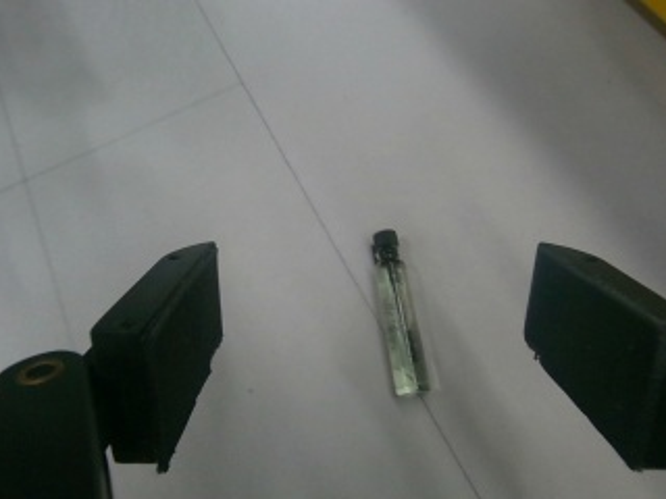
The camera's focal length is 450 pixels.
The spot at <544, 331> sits 95 millimetres from the camera.
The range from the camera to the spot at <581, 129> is 167 millimetres.
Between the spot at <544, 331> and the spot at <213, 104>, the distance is 146 millimetres.
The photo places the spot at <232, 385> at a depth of 142 millimetres.
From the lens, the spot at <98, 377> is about 65 millimetres away.
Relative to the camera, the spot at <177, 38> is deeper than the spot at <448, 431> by 60 millimetres.
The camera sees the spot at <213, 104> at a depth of 180 millimetres.
